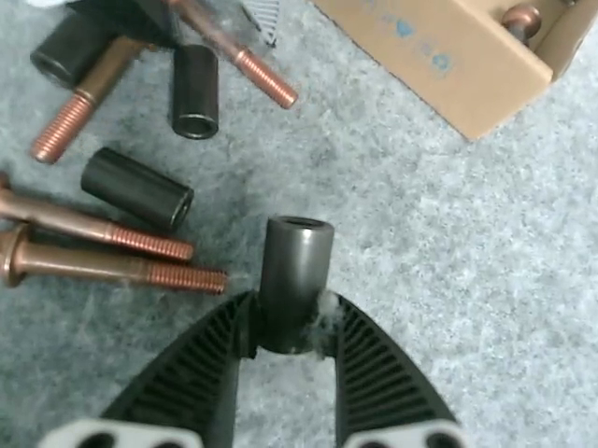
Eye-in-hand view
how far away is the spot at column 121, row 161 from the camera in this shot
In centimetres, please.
That's 14 centimetres.
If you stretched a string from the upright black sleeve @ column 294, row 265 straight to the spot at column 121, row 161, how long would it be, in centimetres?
I get 7 centimetres.
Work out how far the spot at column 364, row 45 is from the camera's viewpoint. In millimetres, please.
About 206 millimetres.
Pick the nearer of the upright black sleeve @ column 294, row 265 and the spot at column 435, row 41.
the upright black sleeve @ column 294, row 265
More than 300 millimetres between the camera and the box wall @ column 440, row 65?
No.
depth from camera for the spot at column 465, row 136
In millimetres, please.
205 millimetres or so.
